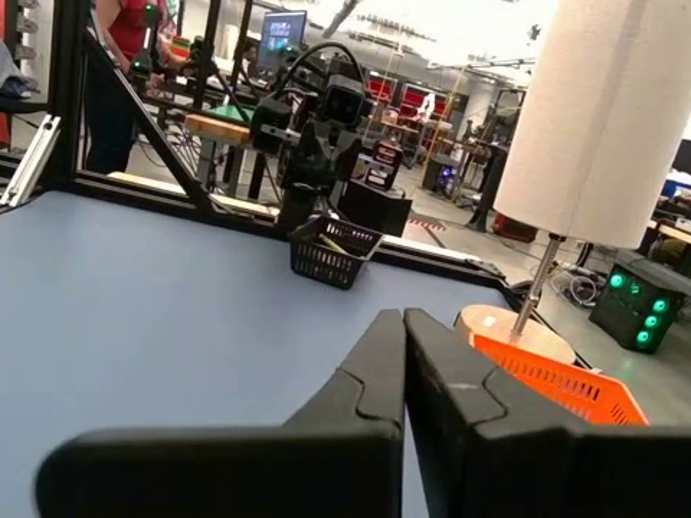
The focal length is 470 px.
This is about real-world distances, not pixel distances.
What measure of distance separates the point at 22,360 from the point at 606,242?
20.03 inches

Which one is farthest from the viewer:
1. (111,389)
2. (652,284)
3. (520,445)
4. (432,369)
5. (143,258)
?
(652,284)

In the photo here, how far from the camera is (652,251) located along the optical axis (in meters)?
3.52

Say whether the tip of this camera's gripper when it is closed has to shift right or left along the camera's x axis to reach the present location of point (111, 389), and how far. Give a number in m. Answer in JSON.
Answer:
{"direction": "left", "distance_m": 0.178}

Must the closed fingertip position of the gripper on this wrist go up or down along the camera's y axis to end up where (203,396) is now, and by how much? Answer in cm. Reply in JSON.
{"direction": "down", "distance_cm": 8.5}

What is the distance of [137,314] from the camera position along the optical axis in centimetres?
43.4

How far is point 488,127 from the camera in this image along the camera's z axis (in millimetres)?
4716

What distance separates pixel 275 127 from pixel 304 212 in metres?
0.20

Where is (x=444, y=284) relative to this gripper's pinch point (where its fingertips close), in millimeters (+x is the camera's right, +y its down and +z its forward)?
(150, 23, 663)

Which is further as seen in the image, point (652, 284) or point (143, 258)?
point (652, 284)

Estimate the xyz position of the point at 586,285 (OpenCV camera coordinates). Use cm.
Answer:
(197.7, 21.8, 381.1)

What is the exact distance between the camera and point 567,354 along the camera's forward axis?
0.53 metres

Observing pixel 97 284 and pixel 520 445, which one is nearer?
pixel 520 445

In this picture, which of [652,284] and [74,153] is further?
[652,284]

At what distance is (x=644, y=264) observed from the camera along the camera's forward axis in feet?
10.67

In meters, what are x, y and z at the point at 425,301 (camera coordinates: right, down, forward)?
(0.115, 0.061, 0.677)

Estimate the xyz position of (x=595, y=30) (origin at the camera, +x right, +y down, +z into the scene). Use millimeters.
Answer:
(230, -210, 426)

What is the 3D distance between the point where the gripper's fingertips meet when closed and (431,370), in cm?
3.2

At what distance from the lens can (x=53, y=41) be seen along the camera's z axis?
67.9 centimetres

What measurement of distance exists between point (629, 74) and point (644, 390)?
282.5cm

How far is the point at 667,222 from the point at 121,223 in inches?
141.17

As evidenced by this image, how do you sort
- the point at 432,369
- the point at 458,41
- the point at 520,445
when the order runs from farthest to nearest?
the point at 458,41 → the point at 432,369 → the point at 520,445

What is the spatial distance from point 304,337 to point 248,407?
0.438ft

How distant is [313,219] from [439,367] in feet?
2.13

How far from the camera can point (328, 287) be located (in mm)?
639

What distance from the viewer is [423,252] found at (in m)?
0.84

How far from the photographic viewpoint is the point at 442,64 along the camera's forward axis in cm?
468.9
